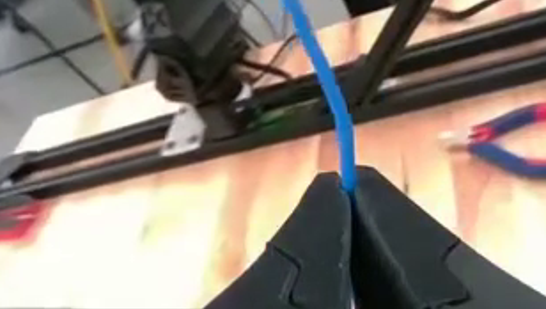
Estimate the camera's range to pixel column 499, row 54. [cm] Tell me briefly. Along the camera's viewing axis, pixel column 499, row 54 is 50.8cm out.
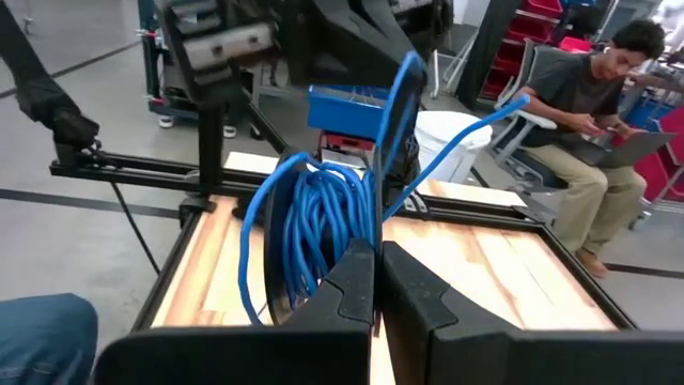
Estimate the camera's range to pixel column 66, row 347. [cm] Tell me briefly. Along the camera's viewing axis, pixel column 66, row 347 is 53.8cm out.
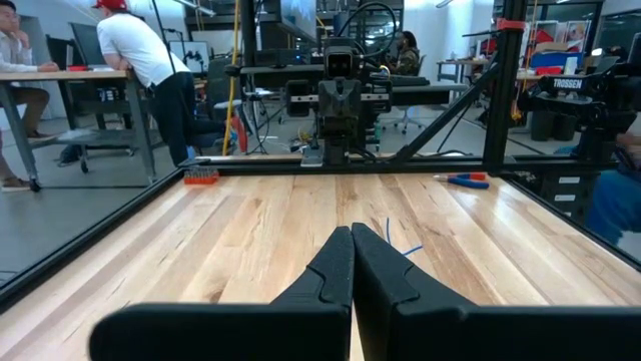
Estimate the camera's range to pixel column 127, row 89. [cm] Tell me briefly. Along the camera's viewing axis, pixel column 127, row 89 is 255.2cm out.
